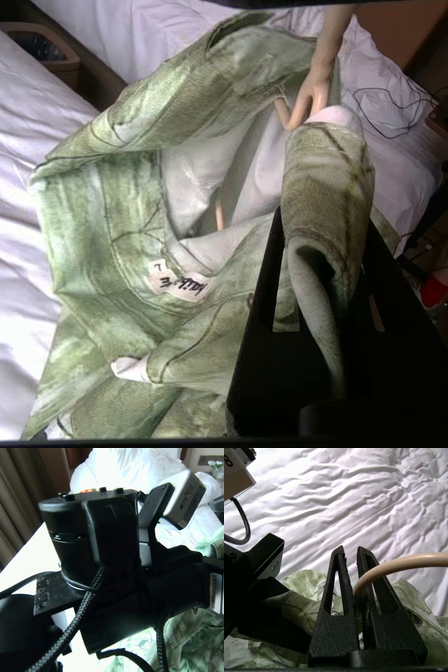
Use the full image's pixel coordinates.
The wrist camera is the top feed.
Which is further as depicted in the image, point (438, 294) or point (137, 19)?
point (438, 294)

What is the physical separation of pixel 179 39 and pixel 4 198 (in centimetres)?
83.2

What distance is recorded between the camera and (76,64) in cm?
133.1

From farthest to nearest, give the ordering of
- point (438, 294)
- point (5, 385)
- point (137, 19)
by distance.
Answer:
1. point (438, 294)
2. point (137, 19)
3. point (5, 385)

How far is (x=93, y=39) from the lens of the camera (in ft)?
4.38

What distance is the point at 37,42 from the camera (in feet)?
4.53

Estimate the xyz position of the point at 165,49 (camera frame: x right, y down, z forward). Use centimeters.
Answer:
(-16.4, -51.3, 120.3)

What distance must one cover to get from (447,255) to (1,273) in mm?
1316

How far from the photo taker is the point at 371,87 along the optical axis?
1229mm

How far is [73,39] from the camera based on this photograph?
1.40 m

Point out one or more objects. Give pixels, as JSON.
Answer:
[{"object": "shirt", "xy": [133, 187]}]

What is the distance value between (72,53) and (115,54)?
0.15m

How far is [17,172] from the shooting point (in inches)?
21.83

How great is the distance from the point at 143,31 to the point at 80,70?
1.008 feet

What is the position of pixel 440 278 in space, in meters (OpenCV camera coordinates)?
(0.797, 0.203, 1.367)

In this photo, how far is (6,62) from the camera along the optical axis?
28.01 inches

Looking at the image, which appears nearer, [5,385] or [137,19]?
[5,385]

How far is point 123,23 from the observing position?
4.005ft
